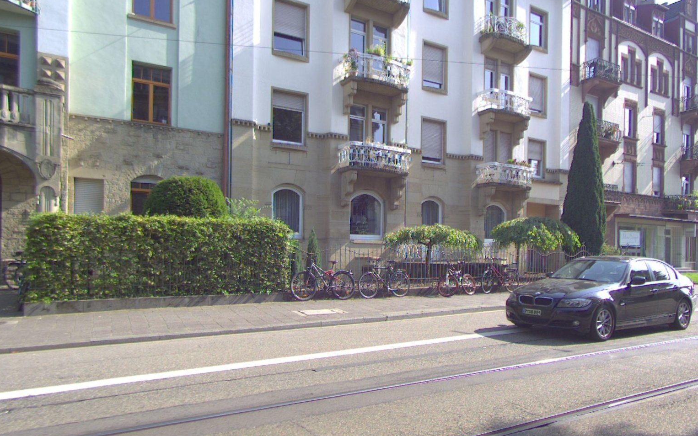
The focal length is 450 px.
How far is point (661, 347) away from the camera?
690 cm

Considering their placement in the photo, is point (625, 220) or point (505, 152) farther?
point (625, 220)

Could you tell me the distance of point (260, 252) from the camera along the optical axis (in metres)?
11.1

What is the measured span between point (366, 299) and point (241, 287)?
3126 mm

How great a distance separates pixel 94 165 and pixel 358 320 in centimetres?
1061

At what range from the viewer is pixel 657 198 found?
31.8 meters

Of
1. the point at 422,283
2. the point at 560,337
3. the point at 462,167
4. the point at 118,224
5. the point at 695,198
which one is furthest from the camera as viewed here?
the point at 695,198

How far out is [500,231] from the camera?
18443mm

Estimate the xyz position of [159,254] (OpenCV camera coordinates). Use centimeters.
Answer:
(-423, 79, 1001)

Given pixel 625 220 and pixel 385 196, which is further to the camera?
pixel 625 220

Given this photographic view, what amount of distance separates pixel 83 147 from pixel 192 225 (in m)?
6.83

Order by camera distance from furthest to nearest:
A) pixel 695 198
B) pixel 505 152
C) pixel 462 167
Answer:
pixel 695 198
pixel 505 152
pixel 462 167

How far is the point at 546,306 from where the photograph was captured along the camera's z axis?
27.0ft

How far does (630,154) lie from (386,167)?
20.8m

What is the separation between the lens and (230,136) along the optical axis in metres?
16.7

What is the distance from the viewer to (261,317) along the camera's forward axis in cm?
875

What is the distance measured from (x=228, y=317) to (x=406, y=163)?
45.8 ft

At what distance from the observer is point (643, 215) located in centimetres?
3012

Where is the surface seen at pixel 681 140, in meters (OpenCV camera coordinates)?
(25.06, -5.58, 34.59)

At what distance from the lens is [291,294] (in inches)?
447

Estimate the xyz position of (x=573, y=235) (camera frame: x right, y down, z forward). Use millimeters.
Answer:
(8850, 665, 17866)

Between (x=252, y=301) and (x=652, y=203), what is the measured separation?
1242 inches
